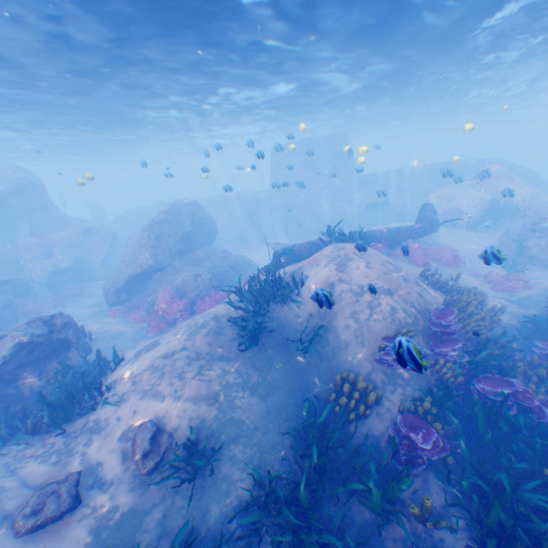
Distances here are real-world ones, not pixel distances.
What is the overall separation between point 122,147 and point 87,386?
3694cm

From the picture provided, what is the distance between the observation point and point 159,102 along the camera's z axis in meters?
21.6

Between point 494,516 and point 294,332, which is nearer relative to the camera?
point 494,516

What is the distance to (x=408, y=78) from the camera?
22.2 meters

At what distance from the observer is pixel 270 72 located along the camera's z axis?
18195 millimetres

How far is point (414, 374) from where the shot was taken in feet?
28.3

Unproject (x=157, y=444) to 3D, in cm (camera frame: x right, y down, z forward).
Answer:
(-280, 411, 738)

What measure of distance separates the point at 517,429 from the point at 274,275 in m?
7.90

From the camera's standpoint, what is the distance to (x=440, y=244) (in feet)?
63.0

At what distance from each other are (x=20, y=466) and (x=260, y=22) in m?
16.8

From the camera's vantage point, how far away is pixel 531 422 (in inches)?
288

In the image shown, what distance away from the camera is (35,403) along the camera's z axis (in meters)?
9.94

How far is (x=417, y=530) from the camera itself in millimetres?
5547

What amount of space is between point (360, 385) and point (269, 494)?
10.0 ft

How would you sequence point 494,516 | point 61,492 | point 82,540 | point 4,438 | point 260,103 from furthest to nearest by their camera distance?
point 260,103, point 4,438, point 61,492, point 82,540, point 494,516

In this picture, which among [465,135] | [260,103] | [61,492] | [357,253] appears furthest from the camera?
[465,135]

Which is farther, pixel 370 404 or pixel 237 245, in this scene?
pixel 237 245

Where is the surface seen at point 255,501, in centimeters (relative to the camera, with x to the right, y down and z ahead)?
(-35, 454, 608)

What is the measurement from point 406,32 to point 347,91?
9.58m

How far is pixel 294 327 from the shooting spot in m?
9.86

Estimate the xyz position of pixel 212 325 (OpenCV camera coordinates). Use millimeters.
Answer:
(-2076, 1735, 10304)

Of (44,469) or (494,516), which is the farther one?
(44,469)

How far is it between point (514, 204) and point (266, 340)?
24.7 meters
